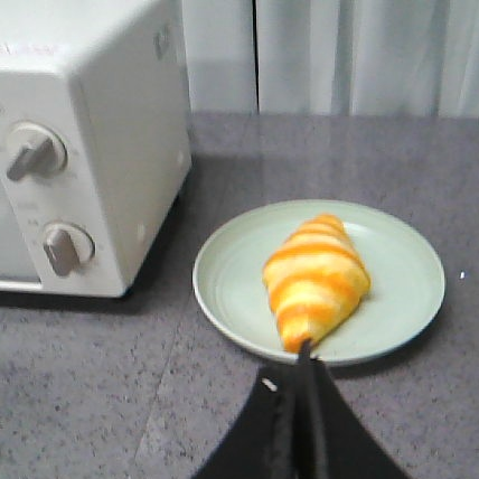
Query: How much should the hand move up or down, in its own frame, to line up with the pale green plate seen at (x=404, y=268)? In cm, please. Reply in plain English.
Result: You'd move 10.0 centimetres down.
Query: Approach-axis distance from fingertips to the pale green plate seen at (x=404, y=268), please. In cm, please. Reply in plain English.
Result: It's 33.1 centimetres.
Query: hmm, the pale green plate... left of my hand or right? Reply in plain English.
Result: Right.
